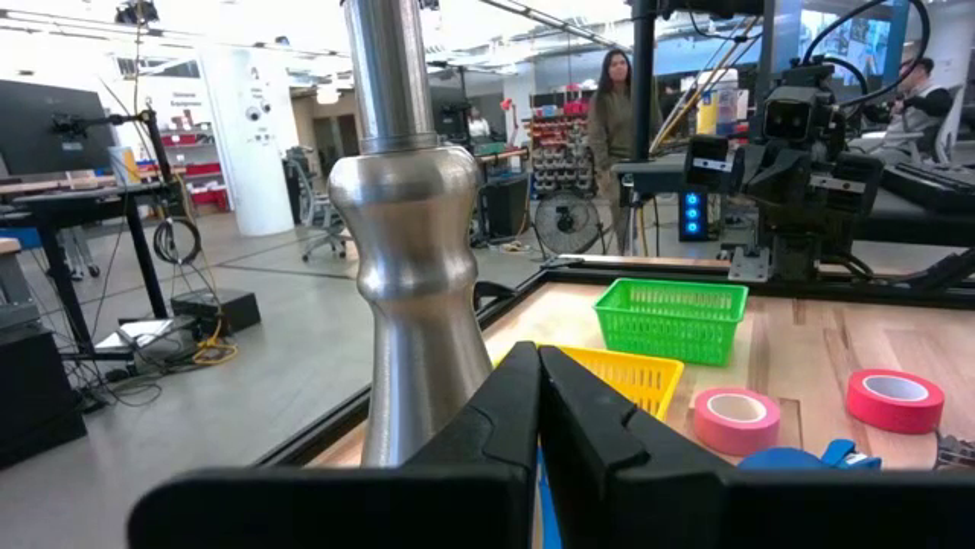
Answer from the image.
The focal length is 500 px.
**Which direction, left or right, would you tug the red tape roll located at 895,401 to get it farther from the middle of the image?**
right

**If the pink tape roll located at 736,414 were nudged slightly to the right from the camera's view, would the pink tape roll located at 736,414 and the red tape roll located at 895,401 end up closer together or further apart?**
closer together

